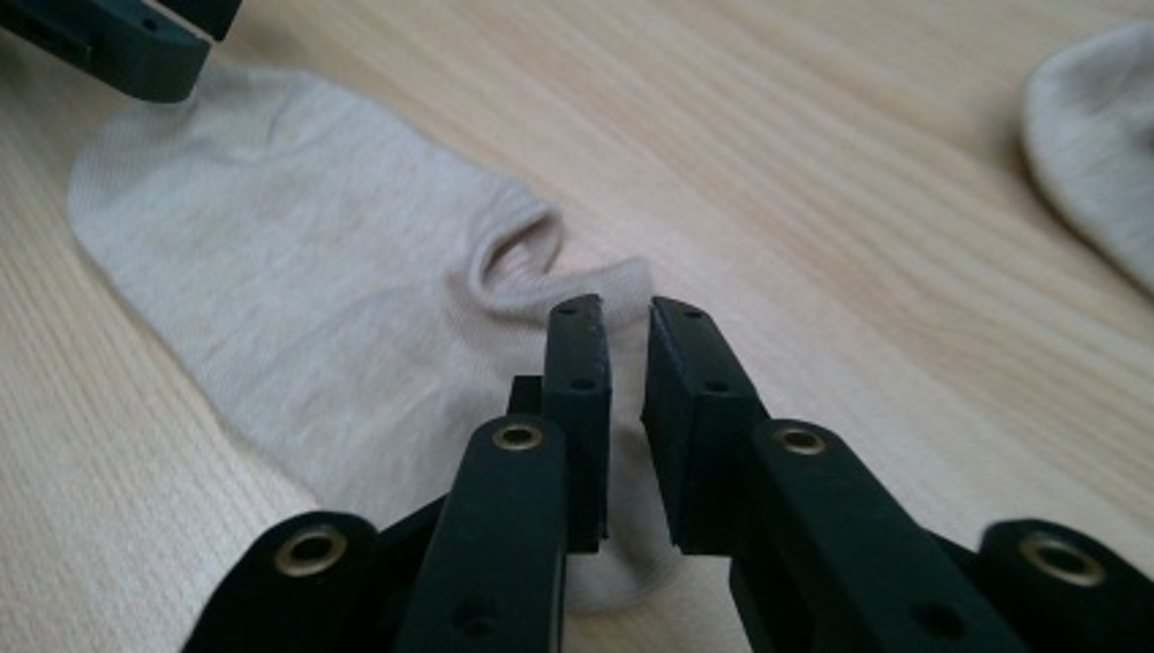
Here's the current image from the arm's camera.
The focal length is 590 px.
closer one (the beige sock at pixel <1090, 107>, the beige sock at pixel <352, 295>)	the beige sock at pixel <352, 295>
